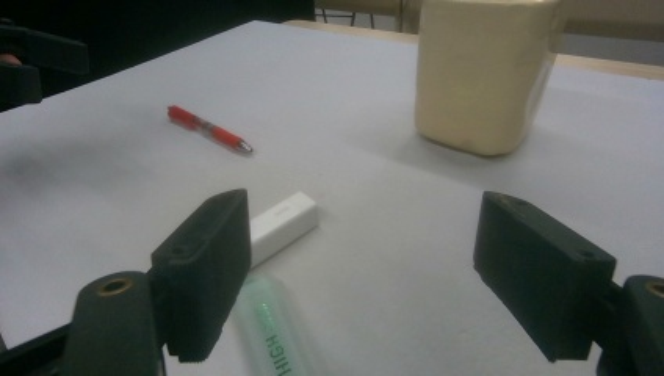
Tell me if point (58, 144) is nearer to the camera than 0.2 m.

no

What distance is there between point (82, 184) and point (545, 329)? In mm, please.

340

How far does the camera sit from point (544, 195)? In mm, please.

230

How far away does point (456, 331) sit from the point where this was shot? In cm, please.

16.6

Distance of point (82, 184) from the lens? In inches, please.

11.4

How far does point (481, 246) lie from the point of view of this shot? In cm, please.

9.7

